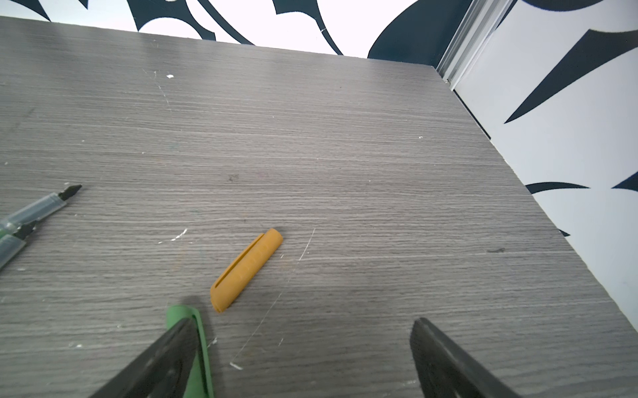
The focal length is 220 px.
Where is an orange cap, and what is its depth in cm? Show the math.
Location: (229, 285)
Edge pixels: (234, 260), (253, 276)
Span in pixels = √((253 − 234)² + (276 − 260)²) = 25 px
Physical span ≈ 1.7 cm
Depth = focal length × physical span / span in pixels = 220 × 1.7 / 25 = 15.0 cm
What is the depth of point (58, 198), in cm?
16.0
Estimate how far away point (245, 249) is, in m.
0.16
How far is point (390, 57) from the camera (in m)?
0.41
